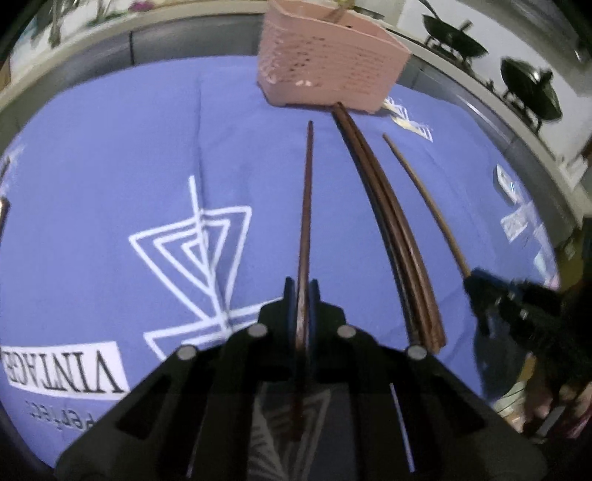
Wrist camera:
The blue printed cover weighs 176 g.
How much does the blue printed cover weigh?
176 g
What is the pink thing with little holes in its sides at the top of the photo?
It is a pink basket.
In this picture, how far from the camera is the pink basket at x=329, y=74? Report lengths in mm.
196 mm.
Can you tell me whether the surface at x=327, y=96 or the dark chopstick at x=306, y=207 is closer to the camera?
The dark chopstick at x=306, y=207.
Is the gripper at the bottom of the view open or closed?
It is nearly closed, with only a narrow gap between its fingers.
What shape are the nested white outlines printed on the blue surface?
Triangles
